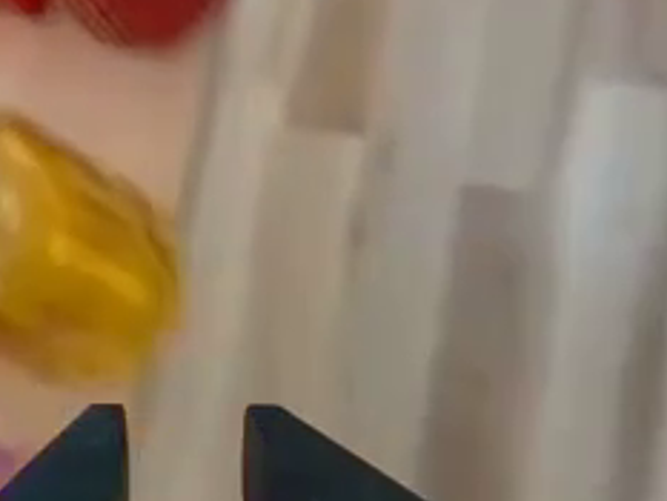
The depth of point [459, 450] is 16.0 inches.
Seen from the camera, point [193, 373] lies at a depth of 16.8 inches.
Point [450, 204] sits 17.0 inches from the camera.
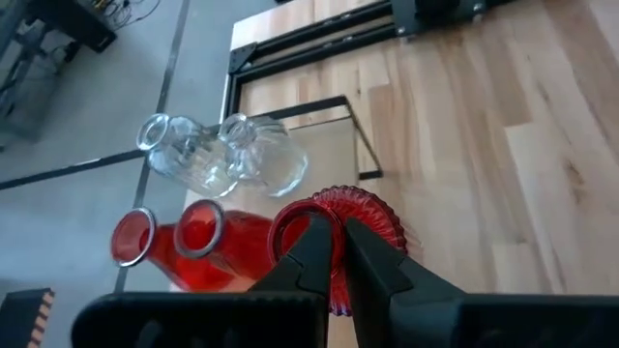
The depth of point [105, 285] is 70.0 inches.
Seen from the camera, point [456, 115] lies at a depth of 16.6 inches.
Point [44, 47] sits 126.8 inches from the camera.
